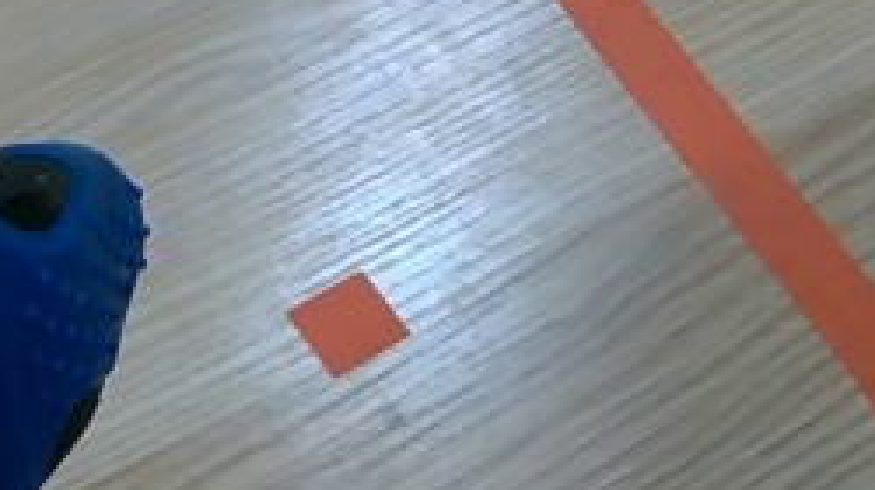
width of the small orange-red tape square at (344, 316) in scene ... 2 cm
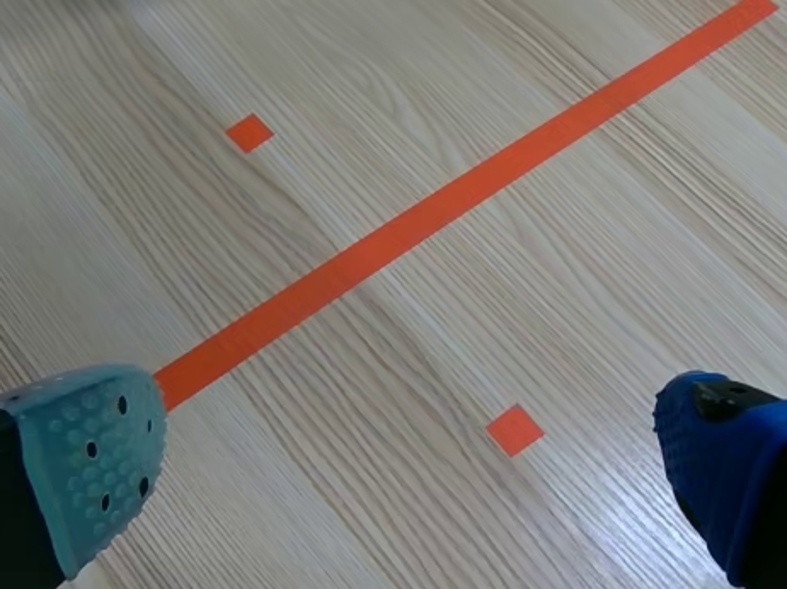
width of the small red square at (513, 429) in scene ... 2 cm
